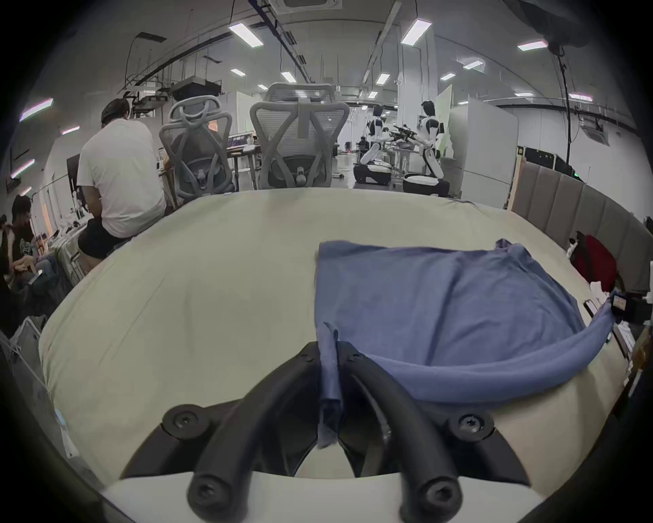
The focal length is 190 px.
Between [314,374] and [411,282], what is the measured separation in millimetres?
270

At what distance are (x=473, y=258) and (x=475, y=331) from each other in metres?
0.23

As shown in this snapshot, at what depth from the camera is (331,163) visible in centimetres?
111.3

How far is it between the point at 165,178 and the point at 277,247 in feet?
5.07

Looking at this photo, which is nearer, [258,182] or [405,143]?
[258,182]

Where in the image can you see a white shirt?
(121, 176)

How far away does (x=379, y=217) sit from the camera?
1.918 feet

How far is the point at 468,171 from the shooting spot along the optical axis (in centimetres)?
222.1

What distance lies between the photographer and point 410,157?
3154mm

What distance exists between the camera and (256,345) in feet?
0.72

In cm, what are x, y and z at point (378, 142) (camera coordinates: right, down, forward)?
(91.2, -211.3, 292.9)

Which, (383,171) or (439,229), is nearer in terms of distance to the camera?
(439,229)

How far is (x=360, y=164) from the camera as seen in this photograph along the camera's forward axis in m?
3.28

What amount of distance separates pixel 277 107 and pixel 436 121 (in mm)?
2434

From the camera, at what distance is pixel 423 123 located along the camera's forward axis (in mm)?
2070

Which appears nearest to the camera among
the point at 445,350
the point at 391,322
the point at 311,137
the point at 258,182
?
the point at 445,350

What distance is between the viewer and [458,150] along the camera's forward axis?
91.45 inches

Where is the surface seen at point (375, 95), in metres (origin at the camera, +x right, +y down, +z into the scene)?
(1.758, -6.021, 5.174)
